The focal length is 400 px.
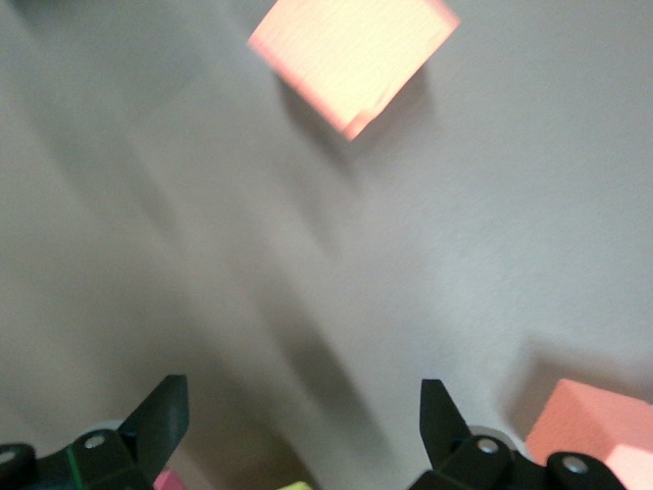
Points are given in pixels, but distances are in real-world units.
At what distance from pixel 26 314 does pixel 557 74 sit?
36.5cm

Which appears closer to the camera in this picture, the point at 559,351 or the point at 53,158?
the point at 53,158

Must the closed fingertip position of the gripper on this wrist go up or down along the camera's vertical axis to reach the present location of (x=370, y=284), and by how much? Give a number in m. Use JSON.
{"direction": "up", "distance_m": 0.040}

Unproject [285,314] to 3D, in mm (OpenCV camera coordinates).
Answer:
(-29, 43, 261)

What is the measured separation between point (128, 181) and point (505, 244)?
23.4cm

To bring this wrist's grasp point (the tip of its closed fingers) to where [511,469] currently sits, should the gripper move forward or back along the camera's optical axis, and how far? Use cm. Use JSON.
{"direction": "back", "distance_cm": 6.6}

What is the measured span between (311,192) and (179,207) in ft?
0.27

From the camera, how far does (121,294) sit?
0.858 ft

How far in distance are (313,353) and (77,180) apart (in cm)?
18.5

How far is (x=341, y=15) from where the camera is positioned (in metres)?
0.15

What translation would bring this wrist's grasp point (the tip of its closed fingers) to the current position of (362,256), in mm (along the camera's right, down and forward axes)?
(31, -58, 84)

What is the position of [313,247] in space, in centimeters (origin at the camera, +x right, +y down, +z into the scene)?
(-1.0, -0.1, 24.7)

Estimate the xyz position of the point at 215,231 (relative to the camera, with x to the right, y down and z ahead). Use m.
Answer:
(-0.071, -0.011, 0.247)

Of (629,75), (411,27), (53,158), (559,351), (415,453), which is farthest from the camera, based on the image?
(415,453)

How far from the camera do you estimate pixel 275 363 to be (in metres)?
0.27

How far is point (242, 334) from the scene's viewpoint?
267 mm

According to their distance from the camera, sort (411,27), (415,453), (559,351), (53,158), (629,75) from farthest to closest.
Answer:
(415,453), (559,351), (53,158), (629,75), (411,27)

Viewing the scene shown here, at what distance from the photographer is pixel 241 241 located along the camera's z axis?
0.813 feet

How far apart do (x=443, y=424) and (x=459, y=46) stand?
0.19 meters

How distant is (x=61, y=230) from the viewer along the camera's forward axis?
25.0 centimetres

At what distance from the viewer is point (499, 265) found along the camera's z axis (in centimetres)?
24.6

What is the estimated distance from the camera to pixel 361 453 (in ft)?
0.96

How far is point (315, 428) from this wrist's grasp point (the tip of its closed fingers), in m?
0.14

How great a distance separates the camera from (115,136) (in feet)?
0.76

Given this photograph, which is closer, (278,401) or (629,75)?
(629,75)

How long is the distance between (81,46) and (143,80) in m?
0.04
